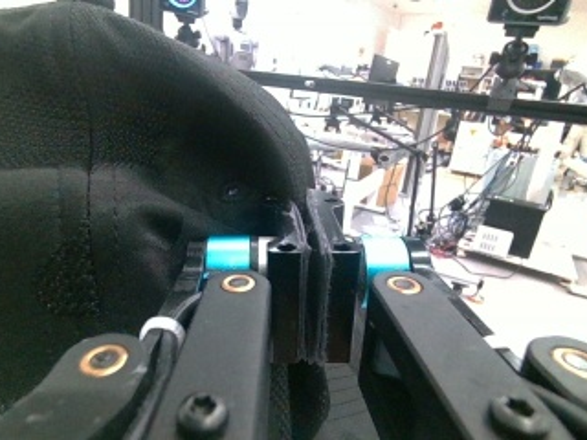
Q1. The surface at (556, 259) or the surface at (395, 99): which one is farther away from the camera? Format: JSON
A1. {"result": "surface at (556, 259)"}

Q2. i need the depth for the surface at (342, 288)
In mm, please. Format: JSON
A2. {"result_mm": 93}

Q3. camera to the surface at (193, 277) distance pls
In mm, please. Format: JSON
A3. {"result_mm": 84}

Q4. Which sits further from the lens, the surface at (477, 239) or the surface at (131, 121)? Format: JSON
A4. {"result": "surface at (477, 239)"}

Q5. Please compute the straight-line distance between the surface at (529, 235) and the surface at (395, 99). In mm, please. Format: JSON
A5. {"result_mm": 2093}

